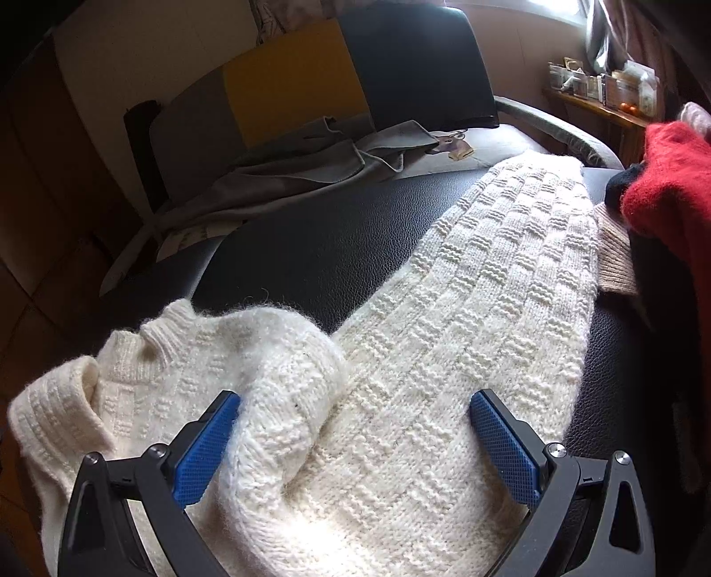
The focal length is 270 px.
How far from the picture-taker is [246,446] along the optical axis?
90 millimetres

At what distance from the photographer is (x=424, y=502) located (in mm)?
92

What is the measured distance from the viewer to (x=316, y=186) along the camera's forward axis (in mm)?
500

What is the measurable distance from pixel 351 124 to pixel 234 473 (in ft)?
2.376

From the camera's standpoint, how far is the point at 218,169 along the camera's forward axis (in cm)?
71.0

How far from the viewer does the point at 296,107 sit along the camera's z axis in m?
0.594

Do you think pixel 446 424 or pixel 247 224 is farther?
pixel 247 224

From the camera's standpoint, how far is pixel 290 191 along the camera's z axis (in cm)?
52.0

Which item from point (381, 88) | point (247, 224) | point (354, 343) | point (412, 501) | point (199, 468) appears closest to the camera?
point (199, 468)

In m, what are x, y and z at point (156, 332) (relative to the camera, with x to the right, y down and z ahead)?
(-0.147, 0.015, 0.166)

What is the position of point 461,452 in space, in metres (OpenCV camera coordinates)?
(0.046, 0.060, 0.100)

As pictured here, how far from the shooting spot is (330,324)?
0.558ft

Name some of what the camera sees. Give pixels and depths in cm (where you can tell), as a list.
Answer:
- gray cloth (311, 164): 56.6 cm
- cream sweater (466, 310): 13.9 cm
- tan knit (615, 262)
- red garment (667, 199)
- black seat (320, 248)

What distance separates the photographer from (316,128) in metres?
0.555

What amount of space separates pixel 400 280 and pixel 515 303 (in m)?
0.074

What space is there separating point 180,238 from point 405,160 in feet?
1.936

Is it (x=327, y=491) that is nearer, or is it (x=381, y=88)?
(x=327, y=491)

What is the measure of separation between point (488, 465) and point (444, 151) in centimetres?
55.6
